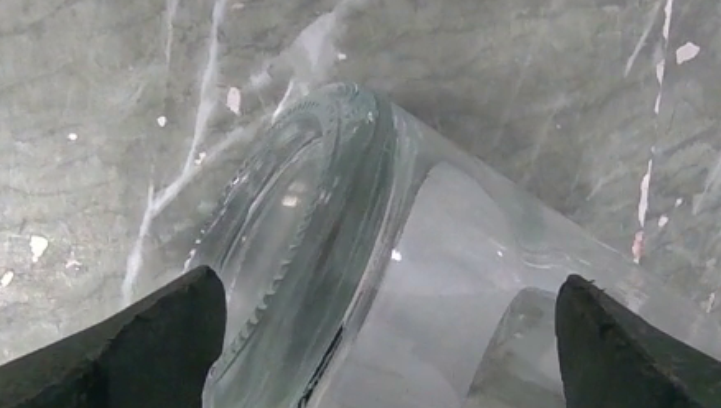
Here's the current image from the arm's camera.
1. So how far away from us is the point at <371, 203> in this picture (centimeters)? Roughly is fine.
21 cm
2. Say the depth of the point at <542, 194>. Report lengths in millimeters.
232 mm
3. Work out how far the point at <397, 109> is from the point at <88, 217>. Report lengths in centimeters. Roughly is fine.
9 cm
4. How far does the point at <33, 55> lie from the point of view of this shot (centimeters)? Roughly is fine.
19 cm
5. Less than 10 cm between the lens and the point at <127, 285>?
No
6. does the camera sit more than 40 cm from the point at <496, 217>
No
